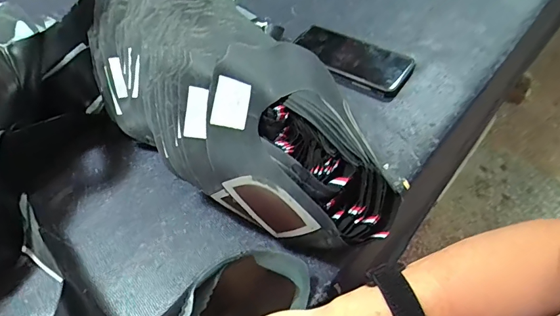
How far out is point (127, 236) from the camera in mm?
392

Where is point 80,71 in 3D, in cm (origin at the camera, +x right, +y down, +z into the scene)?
(-21.2, -9.2, 42.2)

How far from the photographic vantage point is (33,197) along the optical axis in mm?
423

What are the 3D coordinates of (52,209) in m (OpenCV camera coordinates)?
(-0.238, 0.054, 0.415)

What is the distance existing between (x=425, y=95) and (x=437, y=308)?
0.294 meters

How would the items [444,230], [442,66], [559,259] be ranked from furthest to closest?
[444,230] > [442,66] > [559,259]

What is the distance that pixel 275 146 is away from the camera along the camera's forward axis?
0.365m

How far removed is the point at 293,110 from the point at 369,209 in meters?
0.116

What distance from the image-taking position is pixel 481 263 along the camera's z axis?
0.287m

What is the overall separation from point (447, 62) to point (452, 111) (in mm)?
97

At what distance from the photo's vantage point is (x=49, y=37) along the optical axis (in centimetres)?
39.8

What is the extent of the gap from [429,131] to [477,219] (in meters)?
0.796

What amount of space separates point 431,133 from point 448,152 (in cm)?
12.3

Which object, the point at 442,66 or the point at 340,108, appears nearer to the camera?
the point at 340,108

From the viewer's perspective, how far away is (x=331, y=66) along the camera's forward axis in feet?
1.765

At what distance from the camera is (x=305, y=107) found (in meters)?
0.376

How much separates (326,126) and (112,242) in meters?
0.235

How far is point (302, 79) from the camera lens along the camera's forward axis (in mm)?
392

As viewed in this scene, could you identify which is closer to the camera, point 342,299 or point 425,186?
point 342,299

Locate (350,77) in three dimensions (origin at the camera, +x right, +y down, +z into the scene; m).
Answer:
(0.091, -0.103, 0.515)

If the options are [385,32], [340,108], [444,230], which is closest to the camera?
[340,108]

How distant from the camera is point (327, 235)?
1.099ft

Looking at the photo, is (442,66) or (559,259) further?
(442,66)
